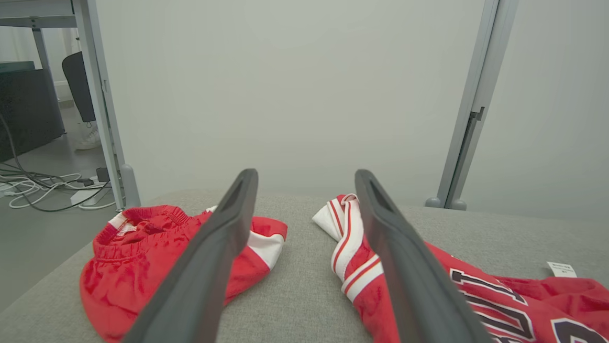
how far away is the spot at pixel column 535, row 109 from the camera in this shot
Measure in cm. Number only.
58.4

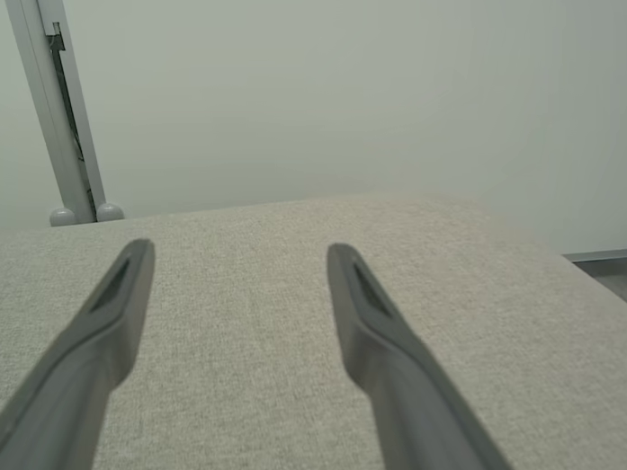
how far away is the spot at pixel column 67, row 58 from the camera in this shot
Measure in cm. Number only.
51.6

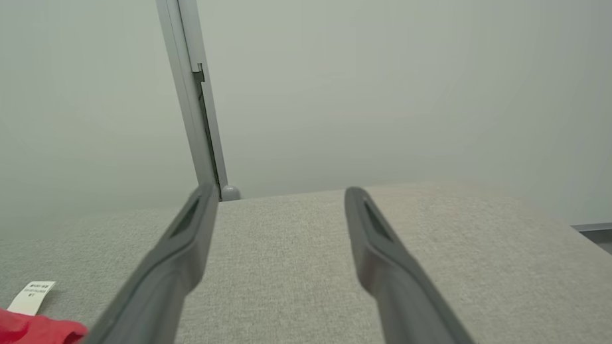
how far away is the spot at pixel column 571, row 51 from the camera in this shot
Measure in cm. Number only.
62.7

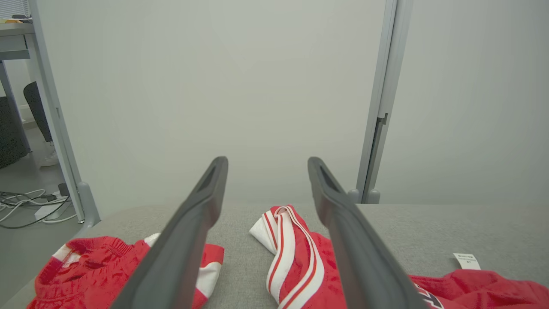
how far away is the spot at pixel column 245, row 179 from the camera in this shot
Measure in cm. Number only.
70.6

